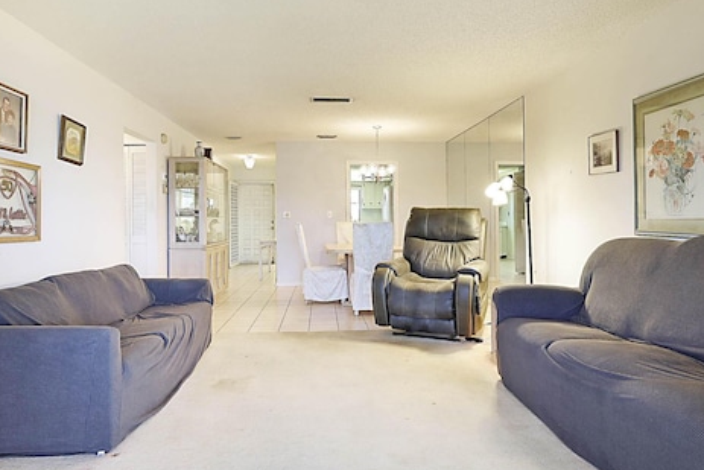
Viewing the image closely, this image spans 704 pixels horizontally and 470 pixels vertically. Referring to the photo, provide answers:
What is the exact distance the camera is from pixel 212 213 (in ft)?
22.3

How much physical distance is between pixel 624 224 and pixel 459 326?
4.96ft

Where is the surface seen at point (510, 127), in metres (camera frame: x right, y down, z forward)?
(1.78, -1.22, 5.37)

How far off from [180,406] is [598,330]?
242 cm

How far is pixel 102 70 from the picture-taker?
410 cm

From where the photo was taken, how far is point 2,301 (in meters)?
2.46

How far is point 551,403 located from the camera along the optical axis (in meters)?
2.37

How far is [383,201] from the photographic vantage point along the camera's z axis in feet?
27.0

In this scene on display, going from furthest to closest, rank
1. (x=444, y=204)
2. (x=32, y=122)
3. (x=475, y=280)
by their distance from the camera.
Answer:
1. (x=444, y=204)
2. (x=475, y=280)
3. (x=32, y=122)

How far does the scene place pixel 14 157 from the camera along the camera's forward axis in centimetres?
308

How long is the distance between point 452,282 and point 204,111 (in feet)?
11.2

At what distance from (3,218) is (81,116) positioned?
1.29 m

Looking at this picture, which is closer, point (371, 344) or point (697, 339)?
point (697, 339)

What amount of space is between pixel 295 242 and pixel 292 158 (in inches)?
52.9

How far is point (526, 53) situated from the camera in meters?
3.63

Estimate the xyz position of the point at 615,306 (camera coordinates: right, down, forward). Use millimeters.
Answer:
(1480, 400, 2687)

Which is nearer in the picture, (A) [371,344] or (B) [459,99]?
(A) [371,344]

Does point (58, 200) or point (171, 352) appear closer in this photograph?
point (171, 352)

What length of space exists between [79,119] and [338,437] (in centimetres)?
315

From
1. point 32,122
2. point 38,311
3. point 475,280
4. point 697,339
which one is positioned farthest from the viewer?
point 475,280

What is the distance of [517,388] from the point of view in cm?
281

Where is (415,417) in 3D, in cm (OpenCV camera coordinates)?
(35, 98, 266)

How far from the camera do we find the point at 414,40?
3329mm
